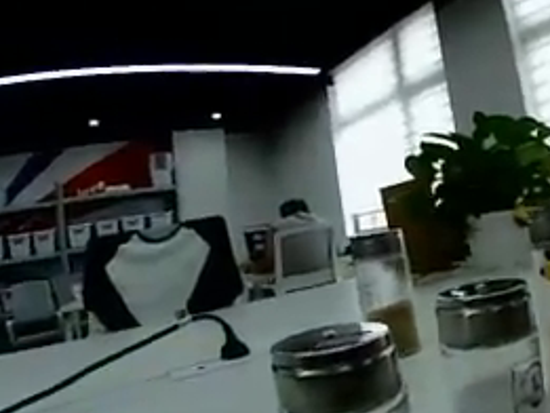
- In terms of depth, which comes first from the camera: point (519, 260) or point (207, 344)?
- Point (207, 344)
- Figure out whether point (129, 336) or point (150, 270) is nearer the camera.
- Point (129, 336)
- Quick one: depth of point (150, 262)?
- 1.211m
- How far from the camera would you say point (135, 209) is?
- 4.921m
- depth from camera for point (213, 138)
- 5.540m
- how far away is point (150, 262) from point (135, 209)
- 3.921m
